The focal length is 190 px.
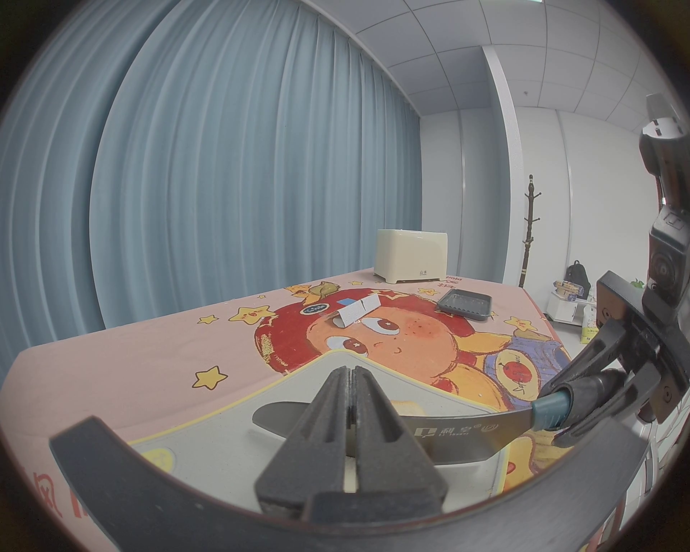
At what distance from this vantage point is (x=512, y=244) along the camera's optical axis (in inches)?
45.46

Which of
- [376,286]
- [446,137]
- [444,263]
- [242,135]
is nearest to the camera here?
[376,286]

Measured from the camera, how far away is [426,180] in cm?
252.2

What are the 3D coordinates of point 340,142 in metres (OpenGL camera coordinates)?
(-0.032, 0.952, -1.180)

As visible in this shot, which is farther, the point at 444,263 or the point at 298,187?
the point at 298,187

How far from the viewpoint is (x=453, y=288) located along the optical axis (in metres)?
0.51

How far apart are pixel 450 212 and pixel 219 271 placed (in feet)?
9.20

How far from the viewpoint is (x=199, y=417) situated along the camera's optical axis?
10.4 centimetres

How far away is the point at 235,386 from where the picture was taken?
0.15m

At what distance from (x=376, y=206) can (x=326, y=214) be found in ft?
2.13

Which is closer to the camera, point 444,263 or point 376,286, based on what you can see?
point 376,286

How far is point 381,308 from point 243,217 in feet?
2.56

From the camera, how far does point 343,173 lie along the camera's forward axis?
1.25m

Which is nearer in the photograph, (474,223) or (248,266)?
(248,266)

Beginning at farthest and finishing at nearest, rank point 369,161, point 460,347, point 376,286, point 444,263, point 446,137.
point 446,137, point 369,161, point 444,263, point 376,286, point 460,347

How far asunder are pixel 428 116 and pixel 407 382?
356.6 centimetres

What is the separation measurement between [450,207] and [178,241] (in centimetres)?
295.6

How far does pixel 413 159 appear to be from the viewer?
2.24 metres

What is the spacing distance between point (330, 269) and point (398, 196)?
4.170ft

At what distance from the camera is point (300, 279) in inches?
44.49

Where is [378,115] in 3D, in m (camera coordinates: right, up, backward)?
(0.341, 1.578, -1.495)

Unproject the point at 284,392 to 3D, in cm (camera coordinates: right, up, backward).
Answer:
(-5.4, -10.7, -14.7)

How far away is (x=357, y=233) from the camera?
148.3 cm
